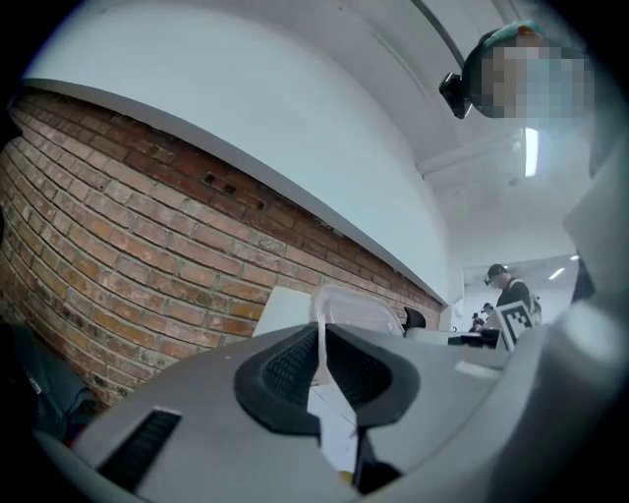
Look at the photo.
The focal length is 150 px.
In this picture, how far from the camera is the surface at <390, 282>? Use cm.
96.0 cm
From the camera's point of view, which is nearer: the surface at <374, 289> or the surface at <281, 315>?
the surface at <281, 315>
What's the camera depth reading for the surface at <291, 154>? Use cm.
43.0 cm
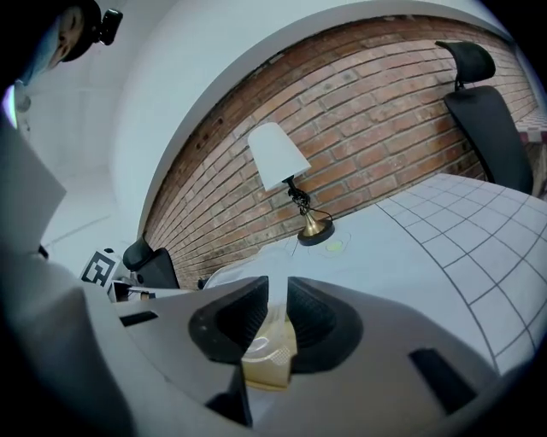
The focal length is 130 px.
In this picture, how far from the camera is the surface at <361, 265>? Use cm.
21.3 cm
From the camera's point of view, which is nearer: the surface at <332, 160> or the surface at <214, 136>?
the surface at <332, 160>
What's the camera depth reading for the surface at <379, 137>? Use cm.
33.9 cm
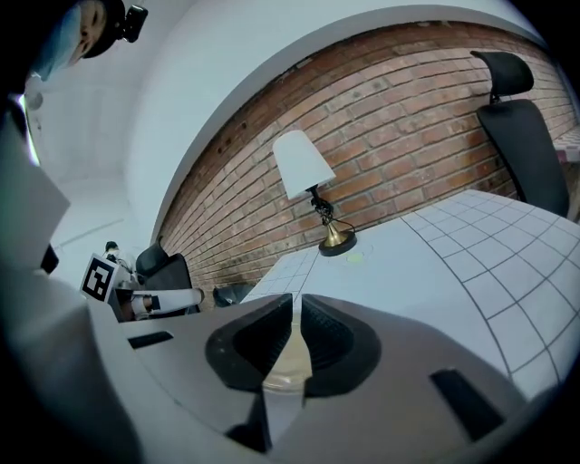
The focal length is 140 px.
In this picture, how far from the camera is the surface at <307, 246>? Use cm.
60.5 cm
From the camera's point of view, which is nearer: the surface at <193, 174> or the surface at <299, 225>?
the surface at <299, 225>
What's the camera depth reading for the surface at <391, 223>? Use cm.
40.1 cm
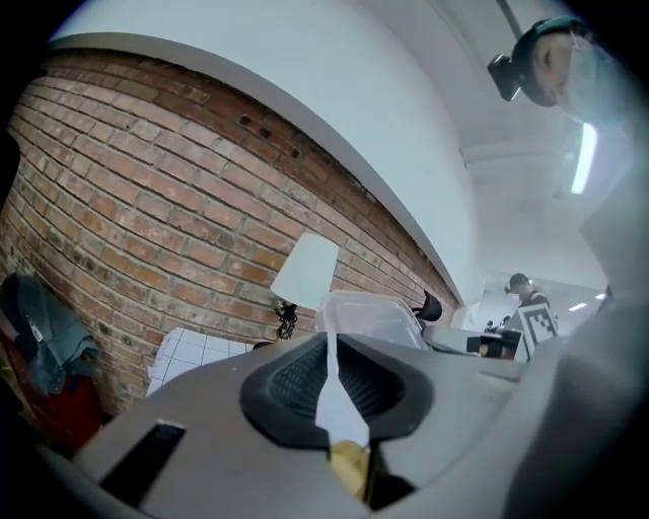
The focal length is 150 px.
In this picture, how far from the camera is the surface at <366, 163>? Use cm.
44.9 cm
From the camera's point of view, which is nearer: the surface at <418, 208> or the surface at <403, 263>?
the surface at <418, 208>
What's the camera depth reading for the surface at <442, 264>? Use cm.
93.6 cm
